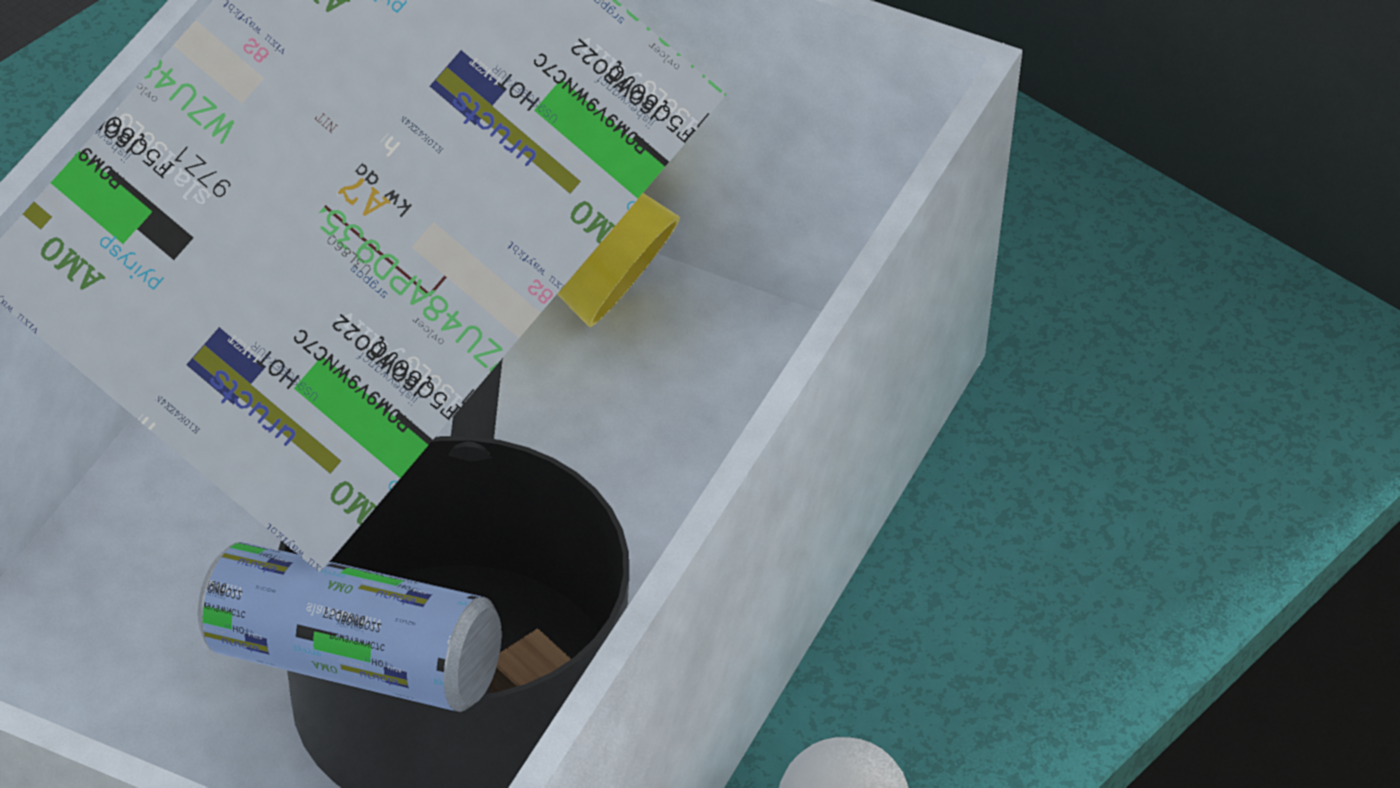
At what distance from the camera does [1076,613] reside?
1851 mm

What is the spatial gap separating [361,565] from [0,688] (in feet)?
0.62

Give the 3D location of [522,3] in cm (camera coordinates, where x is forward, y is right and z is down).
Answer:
(169.9, -8.4, -18.4)

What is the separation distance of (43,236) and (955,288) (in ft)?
1.58

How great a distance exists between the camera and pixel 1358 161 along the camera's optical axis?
1971 mm

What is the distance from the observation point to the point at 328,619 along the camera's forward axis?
5.375 ft

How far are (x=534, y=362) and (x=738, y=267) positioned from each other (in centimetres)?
13.0

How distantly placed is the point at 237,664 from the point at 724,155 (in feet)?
1.27

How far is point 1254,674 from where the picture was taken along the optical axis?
2.28m

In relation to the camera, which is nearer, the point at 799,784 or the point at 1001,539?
the point at 799,784

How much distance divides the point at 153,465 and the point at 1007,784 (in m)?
0.48

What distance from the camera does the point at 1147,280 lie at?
2.02 m

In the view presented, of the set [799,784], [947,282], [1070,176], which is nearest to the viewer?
[799,784]

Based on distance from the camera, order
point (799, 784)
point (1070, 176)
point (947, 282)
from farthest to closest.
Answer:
point (1070, 176)
point (947, 282)
point (799, 784)

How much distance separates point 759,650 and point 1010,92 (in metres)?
0.32

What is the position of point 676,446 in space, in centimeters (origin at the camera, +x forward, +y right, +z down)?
(192.0, -1.3, 2.8)

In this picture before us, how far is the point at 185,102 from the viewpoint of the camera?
1.67 metres

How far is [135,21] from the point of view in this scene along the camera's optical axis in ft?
7.06

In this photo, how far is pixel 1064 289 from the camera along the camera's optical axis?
2.02 metres

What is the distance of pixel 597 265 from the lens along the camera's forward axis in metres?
1.93

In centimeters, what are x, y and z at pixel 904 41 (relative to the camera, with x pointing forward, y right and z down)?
(183.4, 10.4, -17.9)

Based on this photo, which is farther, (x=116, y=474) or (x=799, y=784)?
(x=116, y=474)

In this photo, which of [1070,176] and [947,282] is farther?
[1070,176]
